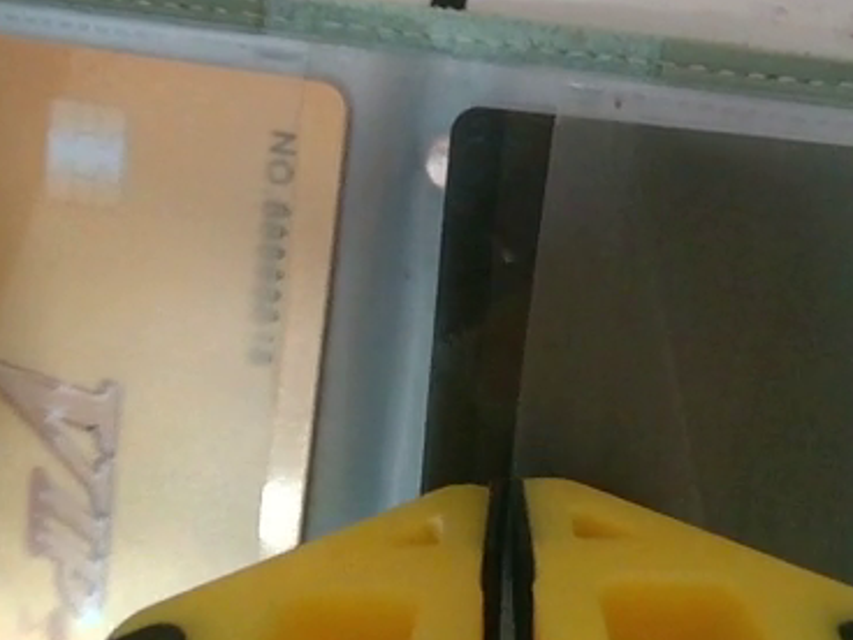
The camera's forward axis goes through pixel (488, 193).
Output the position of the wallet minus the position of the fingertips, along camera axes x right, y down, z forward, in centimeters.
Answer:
(2.2, -4.5, 0.2)
